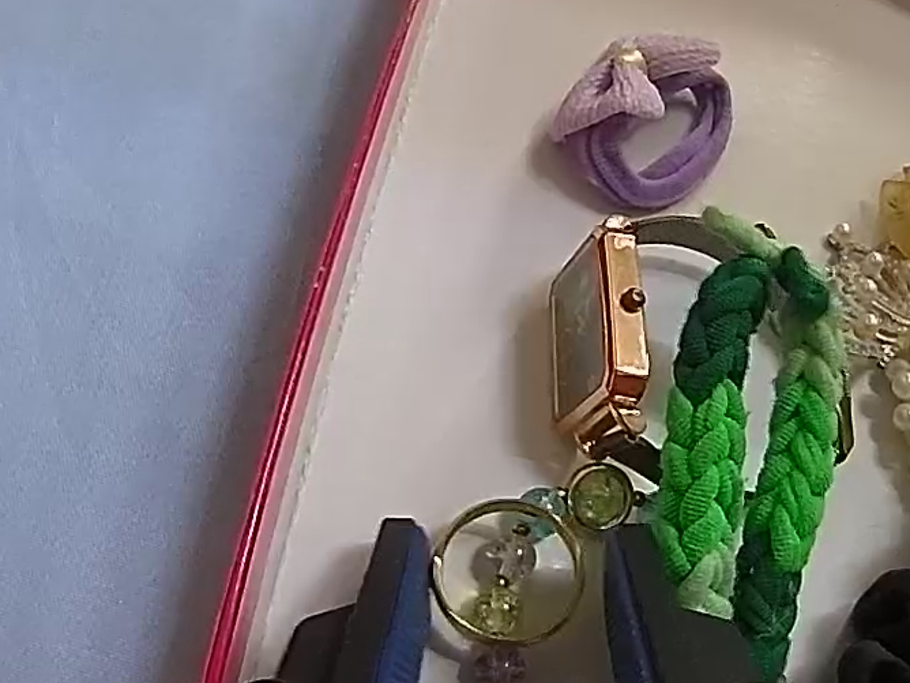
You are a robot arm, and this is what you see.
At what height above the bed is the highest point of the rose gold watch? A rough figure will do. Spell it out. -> twenty-one millimetres
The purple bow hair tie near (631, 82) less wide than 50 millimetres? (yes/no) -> yes
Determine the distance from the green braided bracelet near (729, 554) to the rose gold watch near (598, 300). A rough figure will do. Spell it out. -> forty-six millimetres
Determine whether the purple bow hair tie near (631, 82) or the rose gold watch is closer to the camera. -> the rose gold watch
